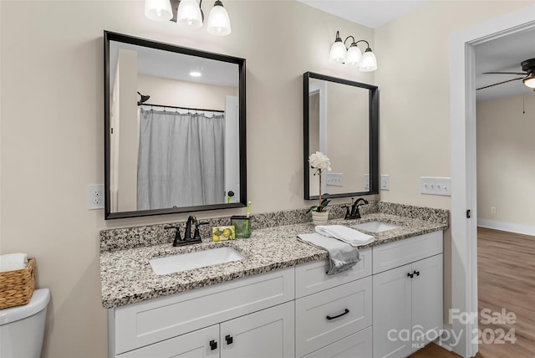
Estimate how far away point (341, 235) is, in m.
1.693
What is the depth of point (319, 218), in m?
2.055
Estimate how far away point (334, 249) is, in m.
1.509
